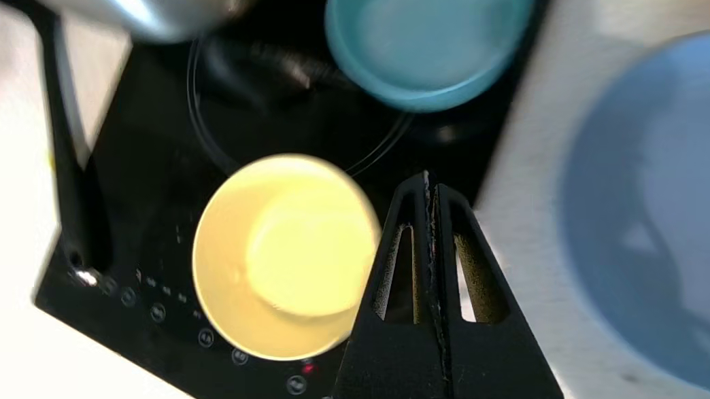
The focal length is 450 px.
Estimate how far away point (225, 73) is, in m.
0.329
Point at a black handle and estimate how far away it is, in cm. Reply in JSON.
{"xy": [72, 169], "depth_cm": 34.0}
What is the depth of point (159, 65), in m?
0.342
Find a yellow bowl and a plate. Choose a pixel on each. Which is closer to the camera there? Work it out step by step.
Yellow bowl: pixel (287, 255), depth ≈ 30.1 cm
Plate: pixel (696, 211), depth ≈ 26.0 cm
Comparison: 26.0 < 30.1
Answer: plate
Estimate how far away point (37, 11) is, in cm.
38.2
